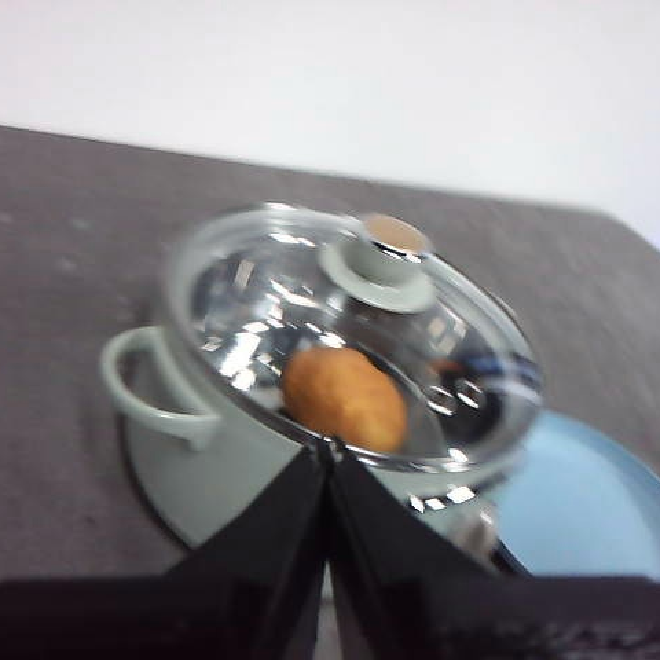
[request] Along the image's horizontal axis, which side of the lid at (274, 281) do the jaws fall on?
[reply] Right.
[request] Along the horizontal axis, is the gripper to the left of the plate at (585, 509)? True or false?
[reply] True.
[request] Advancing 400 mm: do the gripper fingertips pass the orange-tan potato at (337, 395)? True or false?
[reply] True.
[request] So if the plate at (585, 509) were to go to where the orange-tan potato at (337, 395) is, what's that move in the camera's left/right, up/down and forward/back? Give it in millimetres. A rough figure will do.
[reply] Left 201 mm, then up 105 mm, then back 130 mm.
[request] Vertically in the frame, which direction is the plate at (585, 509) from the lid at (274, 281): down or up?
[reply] Down.
